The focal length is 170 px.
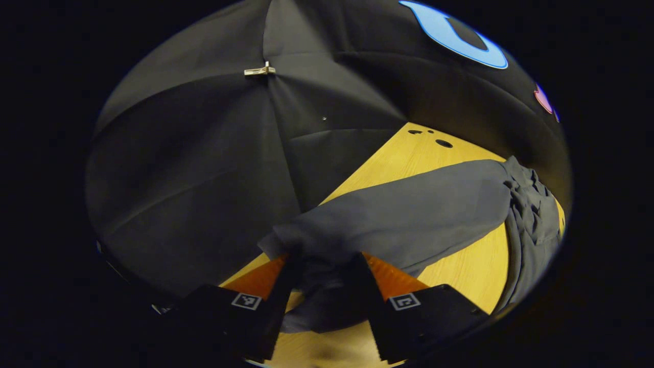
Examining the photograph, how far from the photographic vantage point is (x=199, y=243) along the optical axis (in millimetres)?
409

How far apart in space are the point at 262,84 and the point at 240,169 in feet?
1.035

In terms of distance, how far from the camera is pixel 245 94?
361 millimetres

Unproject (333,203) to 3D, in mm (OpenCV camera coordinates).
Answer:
(9, 21, 200)

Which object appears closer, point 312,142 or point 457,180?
point 457,180

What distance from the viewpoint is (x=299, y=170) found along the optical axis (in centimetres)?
58.2

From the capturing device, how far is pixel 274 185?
0.572 metres

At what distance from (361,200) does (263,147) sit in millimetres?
410

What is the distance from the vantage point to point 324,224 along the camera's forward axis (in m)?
0.173

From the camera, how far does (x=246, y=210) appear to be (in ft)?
1.720

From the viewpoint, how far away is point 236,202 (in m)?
0.486

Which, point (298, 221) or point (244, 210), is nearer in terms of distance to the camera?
point (298, 221)

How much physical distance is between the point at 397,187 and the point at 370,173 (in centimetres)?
8.0

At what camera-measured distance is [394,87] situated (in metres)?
0.406

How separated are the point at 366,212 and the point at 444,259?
121mm

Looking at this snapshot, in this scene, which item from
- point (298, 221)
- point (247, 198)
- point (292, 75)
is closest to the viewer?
point (298, 221)

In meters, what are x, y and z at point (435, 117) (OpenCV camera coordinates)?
(0.371, -0.271, 0.414)

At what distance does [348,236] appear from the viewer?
16.4 cm

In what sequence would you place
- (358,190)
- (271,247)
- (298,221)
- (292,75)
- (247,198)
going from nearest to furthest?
1. (271,247)
2. (298,221)
3. (358,190)
4. (292,75)
5. (247,198)

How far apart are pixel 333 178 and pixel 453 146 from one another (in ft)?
1.497

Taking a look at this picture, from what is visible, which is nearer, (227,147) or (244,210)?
(227,147)

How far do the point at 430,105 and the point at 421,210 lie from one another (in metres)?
0.442

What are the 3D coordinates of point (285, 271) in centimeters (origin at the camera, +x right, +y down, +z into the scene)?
(-3.2, 7.4, 11.0)
